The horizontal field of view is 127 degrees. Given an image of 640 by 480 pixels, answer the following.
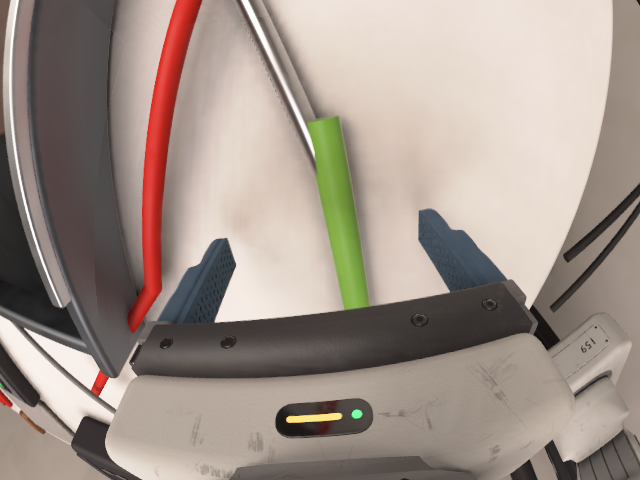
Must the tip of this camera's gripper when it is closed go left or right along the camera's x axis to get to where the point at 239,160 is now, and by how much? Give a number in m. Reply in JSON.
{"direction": "left", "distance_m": 0.051}

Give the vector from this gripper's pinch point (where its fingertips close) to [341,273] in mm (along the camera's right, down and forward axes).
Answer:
(12, 22, 20)

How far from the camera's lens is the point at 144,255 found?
164 millimetres

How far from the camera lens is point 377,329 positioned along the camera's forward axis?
0.07 meters

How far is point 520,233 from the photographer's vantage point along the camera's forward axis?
19.3cm

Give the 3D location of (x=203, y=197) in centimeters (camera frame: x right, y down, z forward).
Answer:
(-7.6, -2.8, 17.6)

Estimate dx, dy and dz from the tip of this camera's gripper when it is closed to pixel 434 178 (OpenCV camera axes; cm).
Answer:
(7.1, -3.9, 0.8)

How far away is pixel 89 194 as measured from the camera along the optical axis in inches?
5.46

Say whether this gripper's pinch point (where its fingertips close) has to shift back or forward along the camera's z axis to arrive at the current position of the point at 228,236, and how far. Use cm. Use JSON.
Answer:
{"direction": "forward", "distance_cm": 2.6}

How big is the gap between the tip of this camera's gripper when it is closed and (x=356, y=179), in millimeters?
42

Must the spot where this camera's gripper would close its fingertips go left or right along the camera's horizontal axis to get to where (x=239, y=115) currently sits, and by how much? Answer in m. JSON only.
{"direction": "left", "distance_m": 0.049}

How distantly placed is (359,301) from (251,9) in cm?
19.0

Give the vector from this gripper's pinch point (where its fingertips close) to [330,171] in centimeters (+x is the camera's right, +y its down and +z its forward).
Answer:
(0.3, -3.6, -1.4)

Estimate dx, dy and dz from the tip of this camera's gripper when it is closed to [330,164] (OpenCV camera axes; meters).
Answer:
(0.003, -0.039, -0.016)

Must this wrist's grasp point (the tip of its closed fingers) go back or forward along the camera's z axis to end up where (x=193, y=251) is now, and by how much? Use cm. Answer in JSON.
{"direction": "forward", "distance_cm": 3.1}

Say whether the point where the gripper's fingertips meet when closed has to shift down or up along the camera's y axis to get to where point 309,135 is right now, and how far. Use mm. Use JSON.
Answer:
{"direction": "up", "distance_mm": 54}

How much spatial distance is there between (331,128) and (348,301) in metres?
0.11

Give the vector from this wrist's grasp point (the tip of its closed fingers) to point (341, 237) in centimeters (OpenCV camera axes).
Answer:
(1.0, -0.1, 0.5)

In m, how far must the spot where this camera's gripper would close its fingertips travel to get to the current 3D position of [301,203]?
0.03
